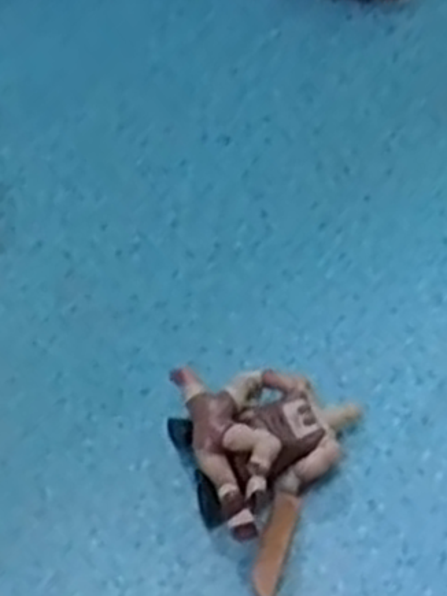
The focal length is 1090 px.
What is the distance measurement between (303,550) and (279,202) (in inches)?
5.43

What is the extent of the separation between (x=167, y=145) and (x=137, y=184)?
0.84 inches

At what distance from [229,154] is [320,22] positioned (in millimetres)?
76

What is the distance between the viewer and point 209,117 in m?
0.438

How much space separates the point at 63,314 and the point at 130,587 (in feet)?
0.343

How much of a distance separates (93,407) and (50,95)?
14.1 cm

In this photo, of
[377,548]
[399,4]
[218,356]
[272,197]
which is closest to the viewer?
[377,548]

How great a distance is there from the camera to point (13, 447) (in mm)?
362

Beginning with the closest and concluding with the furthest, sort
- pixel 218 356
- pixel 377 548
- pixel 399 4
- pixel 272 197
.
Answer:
pixel 377 548
pixel 218 356
pixel 272 197
pixel 399 4

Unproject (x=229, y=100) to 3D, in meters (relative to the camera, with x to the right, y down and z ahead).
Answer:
(0.003, -0.079, 0.443)

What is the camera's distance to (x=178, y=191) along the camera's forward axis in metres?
0.419

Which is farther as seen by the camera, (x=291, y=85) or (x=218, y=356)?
(x=291, y=85)

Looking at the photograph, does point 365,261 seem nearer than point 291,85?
Yes

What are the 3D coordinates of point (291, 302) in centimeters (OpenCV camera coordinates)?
(2.5, 0.2, 39.1)

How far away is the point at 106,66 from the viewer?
0.453 metres

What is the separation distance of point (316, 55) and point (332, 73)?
1.0 centimetres

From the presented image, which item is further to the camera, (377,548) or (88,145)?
(88,145)

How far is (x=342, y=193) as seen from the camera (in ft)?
1.365

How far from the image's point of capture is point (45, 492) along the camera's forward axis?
35.4cm

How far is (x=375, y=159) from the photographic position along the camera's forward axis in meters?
0.425

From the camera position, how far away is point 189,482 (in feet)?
1.151

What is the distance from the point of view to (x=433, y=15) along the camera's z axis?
0.460m

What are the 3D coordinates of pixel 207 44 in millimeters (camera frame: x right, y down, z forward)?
(-6, -104, 458)
